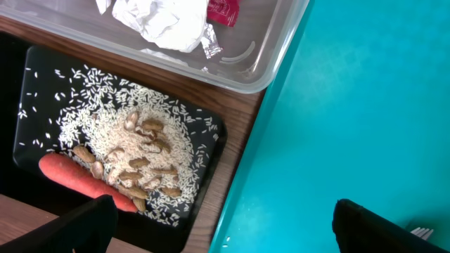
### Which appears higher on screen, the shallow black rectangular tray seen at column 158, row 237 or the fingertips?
The fingertips

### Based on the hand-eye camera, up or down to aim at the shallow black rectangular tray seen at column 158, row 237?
down

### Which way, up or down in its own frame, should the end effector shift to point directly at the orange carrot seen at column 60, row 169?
Down

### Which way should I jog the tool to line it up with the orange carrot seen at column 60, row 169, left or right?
left

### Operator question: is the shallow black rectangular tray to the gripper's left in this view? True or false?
True

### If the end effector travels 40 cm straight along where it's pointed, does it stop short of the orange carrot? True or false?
False

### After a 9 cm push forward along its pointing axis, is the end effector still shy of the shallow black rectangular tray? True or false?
True

